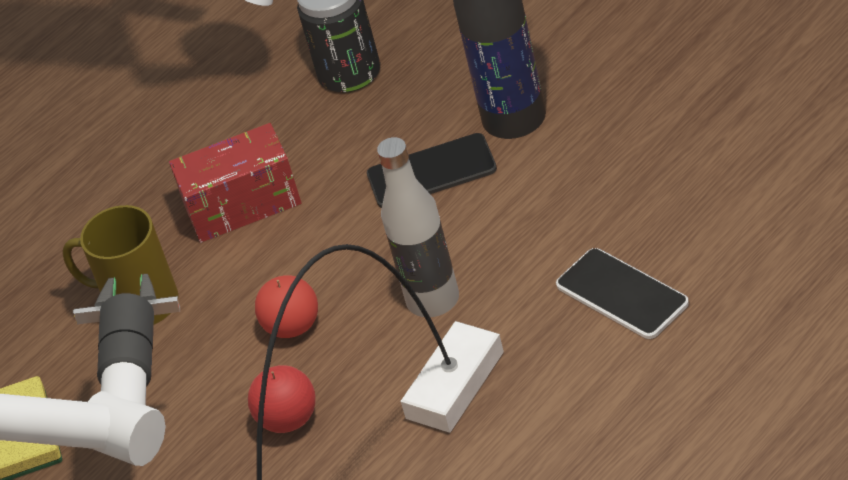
Where along the depth axis is the spot at (281, 315), counting from the camera?
a) 16.8 ft
b) 8.2 ft
b
What depth does the camera see the mug at (122, 253) at?
a) 4.6 ft
b) 9.9 ft
c) 14.5 ft
d) 6.7 ft
b
Estimate the camera's range to the phone at (622, 293).
a) 14.2 ft
b) 9.4 ft
b
I want to know how far the bottle at (415, 234) is from the camera.
a) 43.5 ft
b) 9.3 ft
c) 20.1 ft
b
How much distance separates the camera from the spot at (255, 133)?
a) 10.1 ft
b) 29.8 ft
c) 17.3 ft
d) 5.8 ft
a
how far between the spot at (24, 462) and the bottle at (415, 234)
a) 1.6 ft
b) 2.8 ft
a
